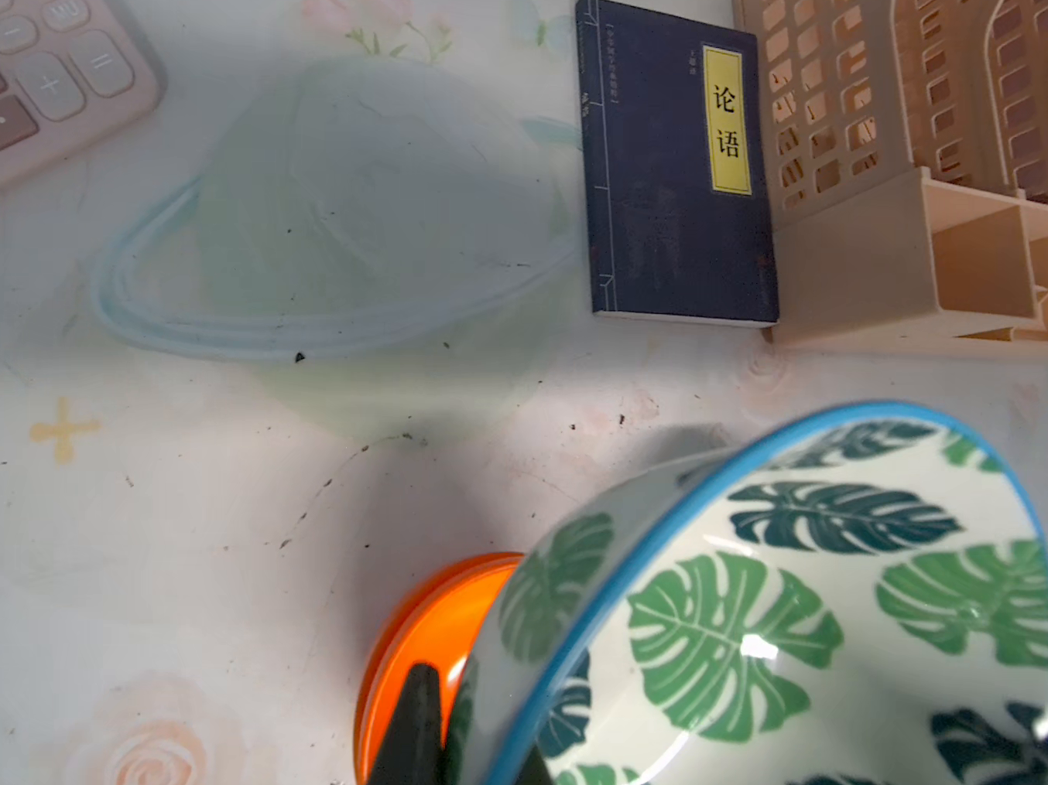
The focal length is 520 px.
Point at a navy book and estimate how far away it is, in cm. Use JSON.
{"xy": [668, 75], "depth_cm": 32.6}
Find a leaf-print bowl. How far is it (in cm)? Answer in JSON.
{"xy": [781, 626], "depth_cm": 13.9}
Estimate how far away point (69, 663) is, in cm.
20.0
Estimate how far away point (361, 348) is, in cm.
25.1
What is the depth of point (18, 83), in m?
0.21
